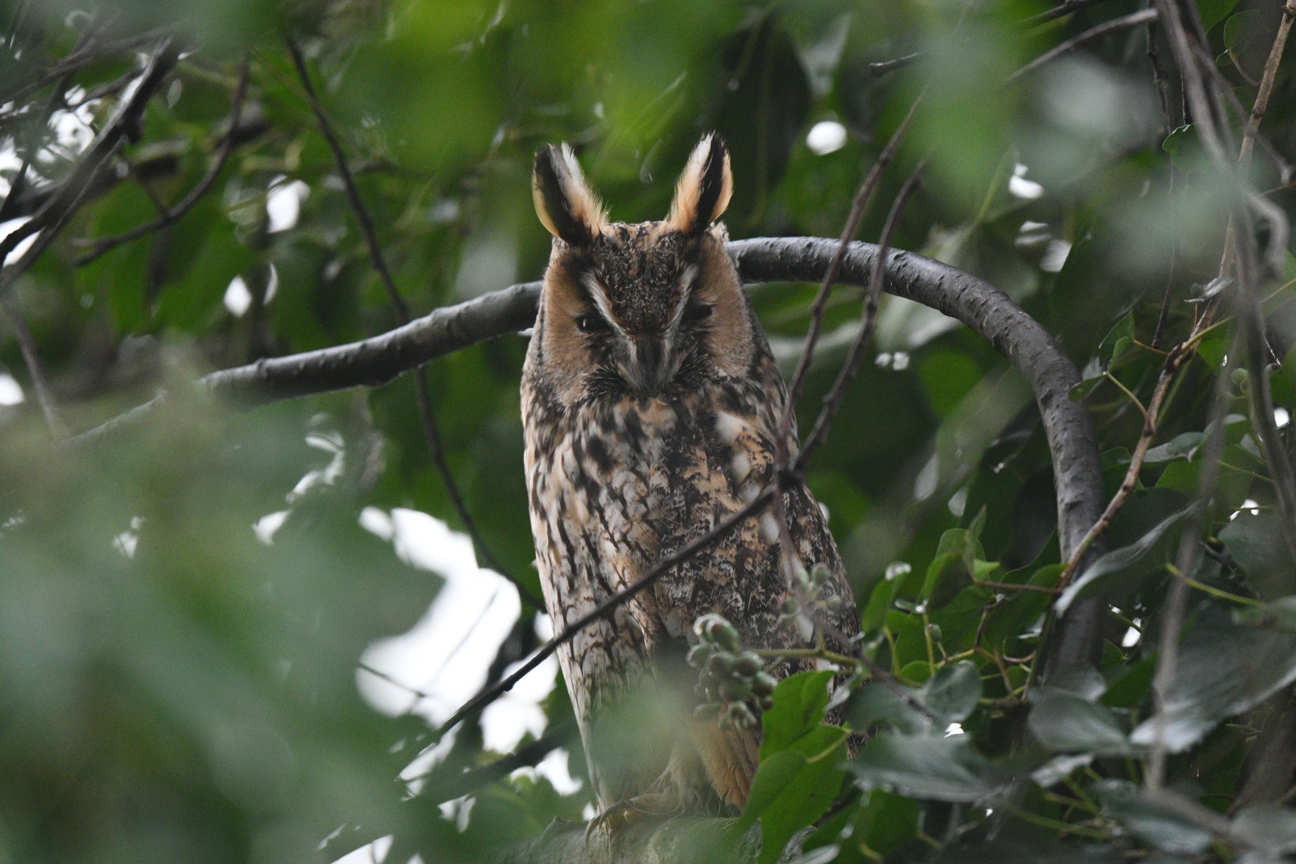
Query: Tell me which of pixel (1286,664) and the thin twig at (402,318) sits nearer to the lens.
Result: Pixel (1286,664)
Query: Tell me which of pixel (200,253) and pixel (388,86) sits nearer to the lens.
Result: Pixel (388,86)
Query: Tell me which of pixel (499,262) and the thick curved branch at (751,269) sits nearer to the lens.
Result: The thick curved branch at (751,269)
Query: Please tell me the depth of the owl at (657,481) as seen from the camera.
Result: 762mm
